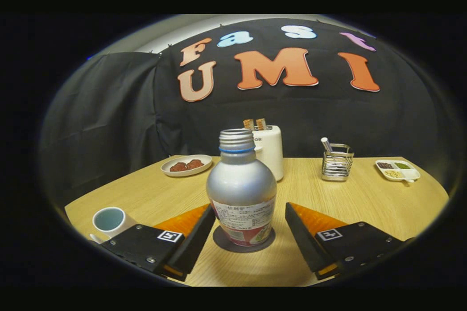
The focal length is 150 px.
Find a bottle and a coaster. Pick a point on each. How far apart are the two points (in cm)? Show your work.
Bottle: pixel (242, 190), depth ≈ 12.1 cm
Coaster: pixel (223, 242), depth ≈ 19.2 cm
Gap in the image plane ≈ 12.9 cm
Depth gap = 19.2 − 12.1 = 7.1 cm
Straight-line distance = √(gap in the image plane² + depth gap²) = √(12.9² + 7.1²) = 14.7 cm
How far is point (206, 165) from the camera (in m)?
0.537
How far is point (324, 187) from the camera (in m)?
0.330
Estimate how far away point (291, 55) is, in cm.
48.4
